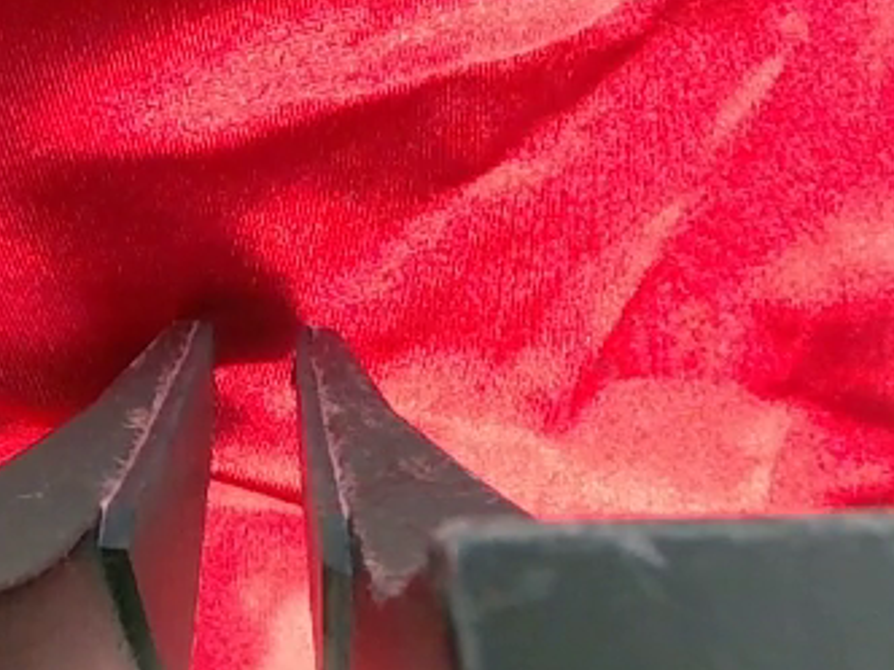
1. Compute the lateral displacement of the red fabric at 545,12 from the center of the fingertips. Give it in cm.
Right: 3.9 centimetres.
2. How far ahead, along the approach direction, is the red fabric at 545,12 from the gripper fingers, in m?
0.027 metres.
